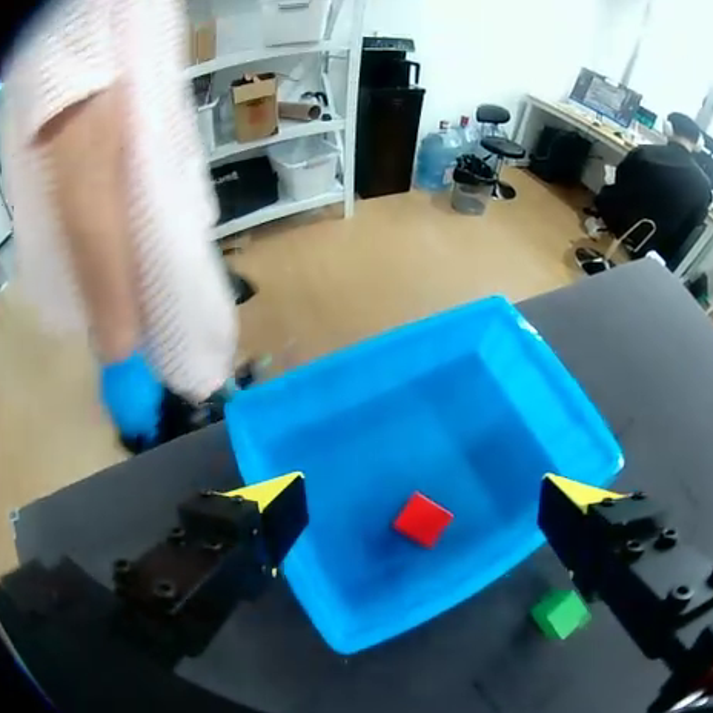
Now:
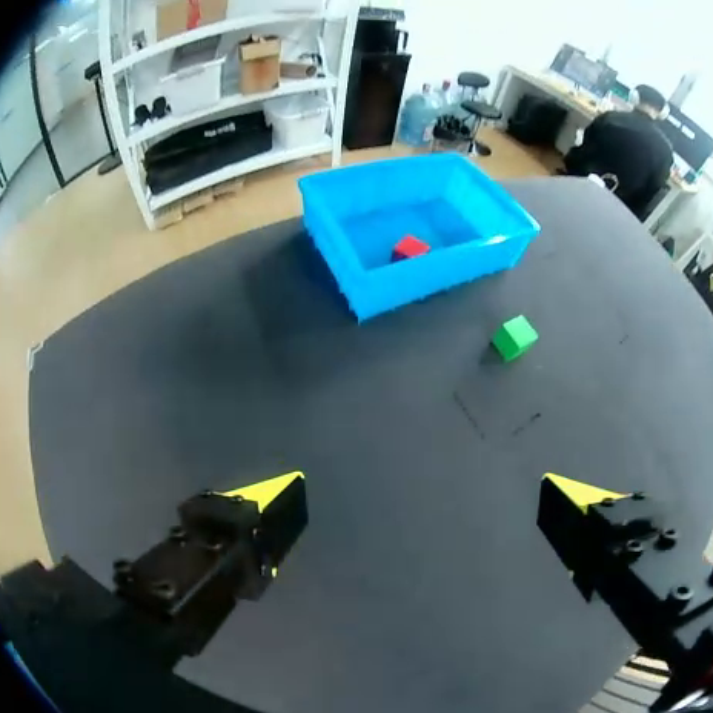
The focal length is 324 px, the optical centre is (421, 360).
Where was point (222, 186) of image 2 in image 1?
[227, 241]
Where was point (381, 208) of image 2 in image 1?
[379, 399]
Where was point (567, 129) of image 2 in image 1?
[593, 163]
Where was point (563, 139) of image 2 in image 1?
[589, 174]
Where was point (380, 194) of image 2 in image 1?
[373, 385]
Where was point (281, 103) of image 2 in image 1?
[286, 148]
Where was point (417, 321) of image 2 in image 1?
hidden
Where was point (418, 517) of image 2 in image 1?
out of view
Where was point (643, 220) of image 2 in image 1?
[678, 263]
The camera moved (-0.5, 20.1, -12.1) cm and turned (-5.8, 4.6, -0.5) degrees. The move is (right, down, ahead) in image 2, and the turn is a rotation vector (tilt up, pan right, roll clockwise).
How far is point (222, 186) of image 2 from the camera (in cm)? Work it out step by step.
In image 1: (227, 241)
Lens distortion: too large to triangulate
Depth by eye ≈ 126.2 cm
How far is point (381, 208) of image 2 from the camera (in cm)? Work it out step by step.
In image 1: (379, 399)
Lens distortion: too large to triangulate
Depth by eye ≈ 38.3 cm
